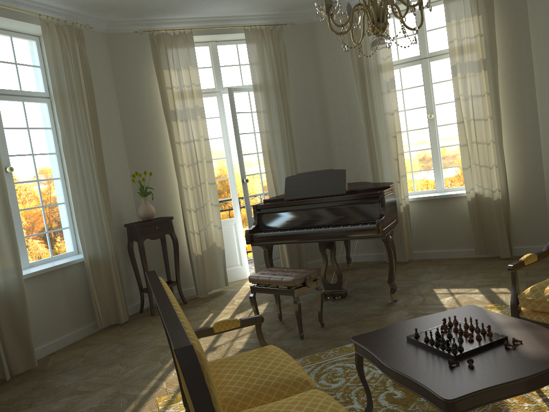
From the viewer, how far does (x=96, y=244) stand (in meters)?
5.30

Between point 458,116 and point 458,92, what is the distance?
29cm

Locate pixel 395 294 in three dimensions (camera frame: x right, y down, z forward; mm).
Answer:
(1253, 915, 4905)

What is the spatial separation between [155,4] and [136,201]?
7.85 ft

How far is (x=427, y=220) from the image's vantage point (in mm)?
6441

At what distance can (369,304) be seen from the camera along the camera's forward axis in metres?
4.92

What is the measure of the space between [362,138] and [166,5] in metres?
3.07

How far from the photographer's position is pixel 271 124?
253 inches

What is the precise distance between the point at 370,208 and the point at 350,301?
1.07 metres

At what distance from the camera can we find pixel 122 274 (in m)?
5.81

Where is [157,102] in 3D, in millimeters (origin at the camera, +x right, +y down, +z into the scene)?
(-1510, -1337, 6158)

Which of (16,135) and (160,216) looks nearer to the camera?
(16,135)

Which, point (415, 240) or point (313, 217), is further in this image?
point (415, 240)

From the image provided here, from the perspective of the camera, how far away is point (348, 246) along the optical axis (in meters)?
6.50

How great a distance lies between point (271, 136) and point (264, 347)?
4.19 m

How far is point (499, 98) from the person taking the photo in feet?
18.6

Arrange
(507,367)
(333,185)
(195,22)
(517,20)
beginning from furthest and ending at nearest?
1. (195,22)
2. (517,20)
3. (333,185)
4. (507,367)

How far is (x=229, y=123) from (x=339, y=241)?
7758 millimetres

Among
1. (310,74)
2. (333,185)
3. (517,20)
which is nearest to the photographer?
(333,185)

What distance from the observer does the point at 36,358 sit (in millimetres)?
4696

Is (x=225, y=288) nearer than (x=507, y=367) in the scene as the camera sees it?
No

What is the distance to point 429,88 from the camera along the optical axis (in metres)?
6.46

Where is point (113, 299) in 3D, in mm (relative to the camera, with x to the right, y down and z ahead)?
(-1844, 1065, 5442)
